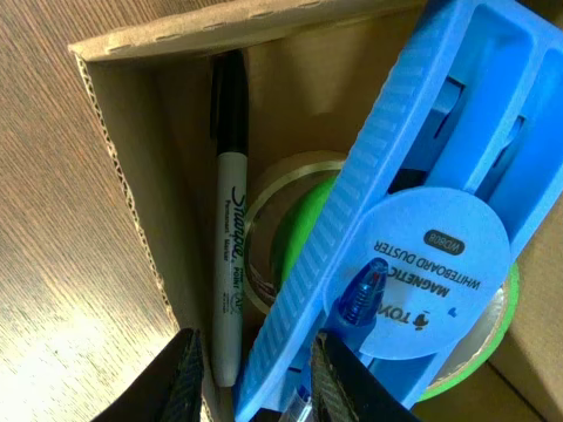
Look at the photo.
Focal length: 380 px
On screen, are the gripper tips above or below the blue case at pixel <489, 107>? Below
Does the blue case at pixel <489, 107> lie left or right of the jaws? Right
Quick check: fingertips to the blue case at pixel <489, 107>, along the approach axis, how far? Around 2.4 centimetres
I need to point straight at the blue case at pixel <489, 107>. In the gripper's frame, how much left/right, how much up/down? Right 5.7 centimetres, then up 5.4 centimetres
